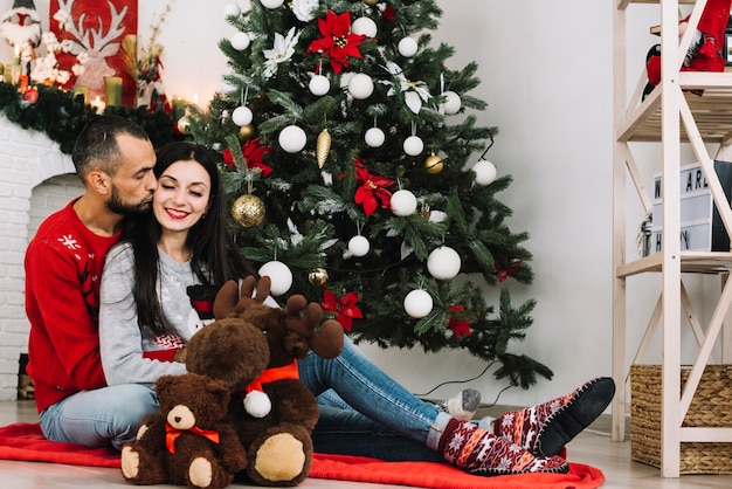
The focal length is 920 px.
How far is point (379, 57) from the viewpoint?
3.00 metres

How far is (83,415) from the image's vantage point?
6.06ft

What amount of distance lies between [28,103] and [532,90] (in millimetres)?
2101

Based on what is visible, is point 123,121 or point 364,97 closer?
point 123,121

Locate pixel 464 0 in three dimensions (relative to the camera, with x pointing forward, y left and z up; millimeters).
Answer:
(3740, -403, 993)

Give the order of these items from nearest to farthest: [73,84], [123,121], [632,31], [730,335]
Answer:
[123,121] → [730,335] → [632,31] → [73,84]

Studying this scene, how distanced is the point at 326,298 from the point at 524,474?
3.90ft

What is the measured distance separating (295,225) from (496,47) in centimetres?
123

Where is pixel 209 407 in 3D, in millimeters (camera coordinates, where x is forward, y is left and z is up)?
(1547, 263, -275)

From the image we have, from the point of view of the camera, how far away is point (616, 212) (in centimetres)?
271

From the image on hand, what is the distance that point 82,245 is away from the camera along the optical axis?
6.20 ft

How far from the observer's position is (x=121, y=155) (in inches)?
75.9

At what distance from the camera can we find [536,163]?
343 cm

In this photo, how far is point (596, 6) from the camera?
3.29m

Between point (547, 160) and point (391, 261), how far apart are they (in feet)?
2.51

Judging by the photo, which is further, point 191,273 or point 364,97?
point 364,97

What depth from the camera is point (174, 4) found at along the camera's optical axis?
4.54 m

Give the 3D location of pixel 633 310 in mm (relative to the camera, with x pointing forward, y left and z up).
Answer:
(3027, -881, -218)

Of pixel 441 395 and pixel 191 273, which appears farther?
pixel 441 395

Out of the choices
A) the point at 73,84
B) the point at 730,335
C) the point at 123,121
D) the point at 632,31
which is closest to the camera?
the point at 123,121

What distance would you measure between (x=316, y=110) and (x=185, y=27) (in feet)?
6.74

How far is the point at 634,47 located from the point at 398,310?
3.96 ft

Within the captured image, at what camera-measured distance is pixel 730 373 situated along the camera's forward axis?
6.95 feet
